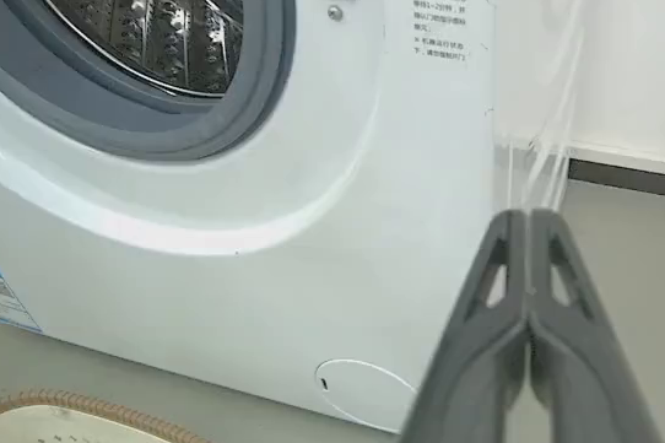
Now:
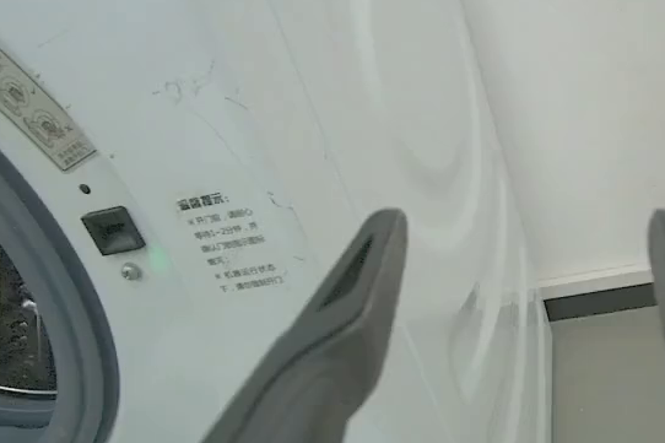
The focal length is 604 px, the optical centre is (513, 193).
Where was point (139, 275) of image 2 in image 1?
[340, 17]
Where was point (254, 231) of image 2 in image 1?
[461, 14]
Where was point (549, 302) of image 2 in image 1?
[573, 161]
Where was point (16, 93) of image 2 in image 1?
out of view
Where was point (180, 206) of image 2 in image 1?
out of view
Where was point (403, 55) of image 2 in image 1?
out of view
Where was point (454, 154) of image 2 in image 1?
[565, 2]
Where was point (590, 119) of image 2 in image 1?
out of view
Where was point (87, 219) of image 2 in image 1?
out of view
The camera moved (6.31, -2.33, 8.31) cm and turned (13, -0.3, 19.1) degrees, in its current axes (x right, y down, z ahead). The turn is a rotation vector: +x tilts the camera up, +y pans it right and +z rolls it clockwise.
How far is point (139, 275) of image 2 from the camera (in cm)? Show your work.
Match in image 1: (340, 17)
Lens distortion: small
Without the rotation = (340, 17) rotated by (-13, 0.3, -19.1) degrees = (324, 219)
Disparity in x = 324 - 139 = 185 px
Pixels from centre = 324 - 513 = -189 px
Depth = (focal length * move right - pixels from centre * move ahead) / disparity = (604 * 6.31 - (-189) * 8.31) / 185 = (3811.24 - (-1570.59)) / 185 = 5381.83 / 185 = 29.1 cm
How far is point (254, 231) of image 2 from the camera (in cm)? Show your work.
Match in image 1: (461, 14)
Lens distortion: small
Without the rotation = (461, 14) rotated by (-13, 0.3, -19.1) degrees = (434, 179)
Disparity in x = 434 - 254 = 180 px
Pixels from centre = 434 - 513 = -79 px
Depth = (focal length * move right - pixels from centre * move ahead) / disparity = (604 * 6.31 - (-79) * 8.31) / 180 = (3811.24 - (-656.49)) / 180 = 4467.73 / 180 = 24.8 cm
